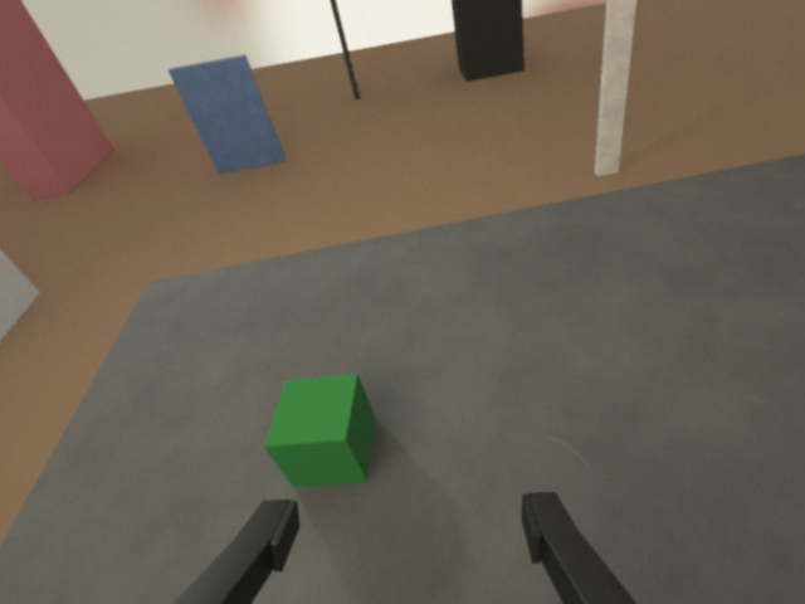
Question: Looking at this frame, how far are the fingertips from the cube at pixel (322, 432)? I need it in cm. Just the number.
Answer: 9.8

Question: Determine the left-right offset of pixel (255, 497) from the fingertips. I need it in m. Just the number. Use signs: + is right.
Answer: -0.089

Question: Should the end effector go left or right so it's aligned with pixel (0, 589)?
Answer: left

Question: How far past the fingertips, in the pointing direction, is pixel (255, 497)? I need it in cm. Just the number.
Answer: 9.7

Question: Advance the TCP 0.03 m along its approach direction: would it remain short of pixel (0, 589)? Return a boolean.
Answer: True

